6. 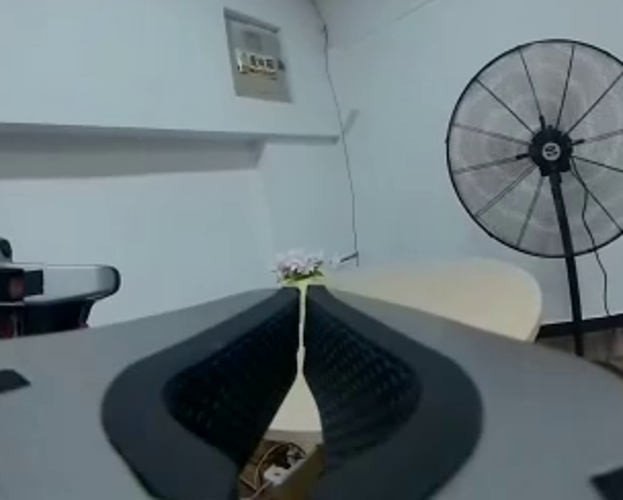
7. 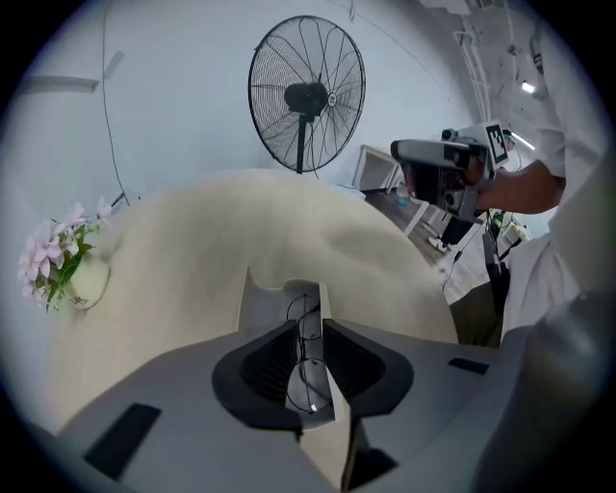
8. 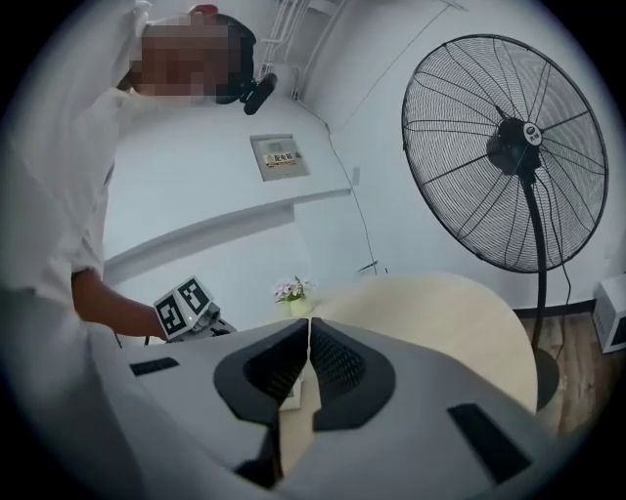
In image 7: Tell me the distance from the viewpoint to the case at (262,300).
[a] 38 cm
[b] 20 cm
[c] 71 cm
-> b
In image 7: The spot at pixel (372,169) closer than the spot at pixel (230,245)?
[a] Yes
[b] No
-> b
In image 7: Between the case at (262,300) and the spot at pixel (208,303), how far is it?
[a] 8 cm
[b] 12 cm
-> a
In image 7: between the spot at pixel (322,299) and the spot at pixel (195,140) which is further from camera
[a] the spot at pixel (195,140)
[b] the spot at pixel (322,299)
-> a
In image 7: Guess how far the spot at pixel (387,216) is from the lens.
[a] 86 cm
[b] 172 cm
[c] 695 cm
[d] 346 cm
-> b
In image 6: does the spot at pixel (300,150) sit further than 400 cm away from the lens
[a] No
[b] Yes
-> a
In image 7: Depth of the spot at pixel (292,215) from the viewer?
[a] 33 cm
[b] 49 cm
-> a
